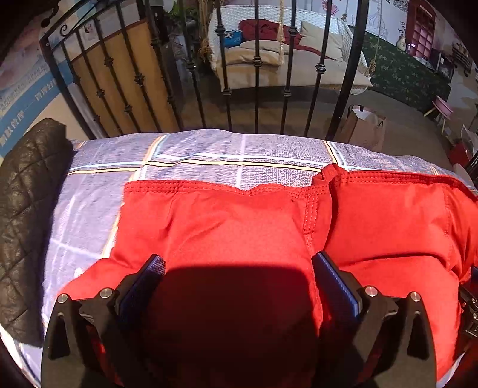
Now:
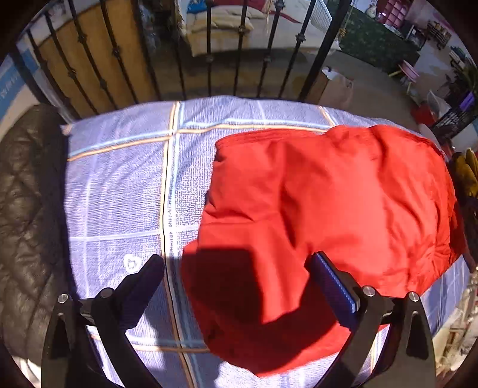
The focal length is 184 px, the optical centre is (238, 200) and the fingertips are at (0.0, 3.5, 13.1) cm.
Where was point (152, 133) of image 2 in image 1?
[129, 162]
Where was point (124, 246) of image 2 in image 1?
[78, 260]
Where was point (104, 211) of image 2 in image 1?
[76, 226]
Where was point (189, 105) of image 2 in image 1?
[172, 137]
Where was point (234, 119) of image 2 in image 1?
[206, 154]
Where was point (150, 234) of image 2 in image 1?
[96, 257]
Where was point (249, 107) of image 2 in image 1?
[228, 141]
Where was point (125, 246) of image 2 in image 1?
[79, 260]
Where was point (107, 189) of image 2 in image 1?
[82, 207]
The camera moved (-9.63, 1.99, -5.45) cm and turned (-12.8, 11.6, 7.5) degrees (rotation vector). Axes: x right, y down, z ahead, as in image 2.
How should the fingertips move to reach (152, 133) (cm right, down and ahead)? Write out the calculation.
In image 1: (129, 162)
Lens distortion: too large to triangulate
Depth by eye ~ 24.8 cm
Right of the camera ~ -13.3 cm
Down from the camera ~ -10.3 cm
Offset = (right, down, depth) - fingertips = (-13.3, -10.3, 24.8) - (0.0, 3.5, 13.1) = (-13.3, -13.8, 11.7) cm
Between the fingers? no
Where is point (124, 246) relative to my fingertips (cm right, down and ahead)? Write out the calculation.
In image 1: (78, 260)
Lens distortion: too large to triangulate
Depth by eye ~ 19.7 cm
Right of the camera ~ -14.6 cm
Down from the camera ~ 5.9 cm
Offset = (right, down, depth) - fingertips = (-14.6, 5.9, 19.7) - (0.0, 3.5, 13.1) = (-14.6, 2.4, 6.6) cm
Between the fingers? no
